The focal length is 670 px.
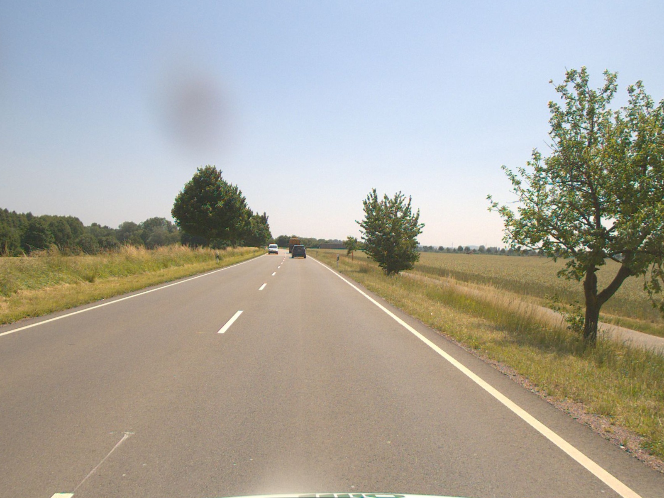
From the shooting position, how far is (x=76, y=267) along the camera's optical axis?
2385 centimetres

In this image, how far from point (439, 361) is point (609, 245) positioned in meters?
5.31

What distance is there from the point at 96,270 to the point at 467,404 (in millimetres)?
19692

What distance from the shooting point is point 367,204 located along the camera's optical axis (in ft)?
149

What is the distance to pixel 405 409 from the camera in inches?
254

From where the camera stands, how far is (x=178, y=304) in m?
17.5

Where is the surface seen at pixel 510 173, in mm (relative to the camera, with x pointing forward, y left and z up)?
(15490, -4102, 1648)

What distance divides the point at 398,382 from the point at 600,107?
7.64 metres

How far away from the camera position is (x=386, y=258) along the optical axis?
149 ft

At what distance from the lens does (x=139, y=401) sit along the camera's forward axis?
6655 millimetres

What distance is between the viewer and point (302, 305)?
1770cm

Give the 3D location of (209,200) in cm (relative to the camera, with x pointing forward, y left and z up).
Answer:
(6334, 1166, 436)

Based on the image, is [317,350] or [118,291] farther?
[118,291]

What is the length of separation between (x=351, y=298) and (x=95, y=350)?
11.6 metres

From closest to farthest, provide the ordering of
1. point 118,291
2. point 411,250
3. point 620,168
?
point 620,168, point 118,291, point 411,250

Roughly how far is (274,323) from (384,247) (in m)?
32.4

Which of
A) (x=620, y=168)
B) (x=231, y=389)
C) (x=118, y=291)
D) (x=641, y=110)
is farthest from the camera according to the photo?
(x=118, y=291)

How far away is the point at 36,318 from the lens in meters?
13.9

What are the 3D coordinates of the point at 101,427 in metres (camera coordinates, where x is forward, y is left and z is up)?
(5.67, 1.97, -1.44)

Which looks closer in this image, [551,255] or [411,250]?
[551,255]

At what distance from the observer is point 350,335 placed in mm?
11901

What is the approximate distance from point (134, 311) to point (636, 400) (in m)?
11.5

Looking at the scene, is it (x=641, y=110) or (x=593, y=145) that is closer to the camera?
(x=641, y=110)
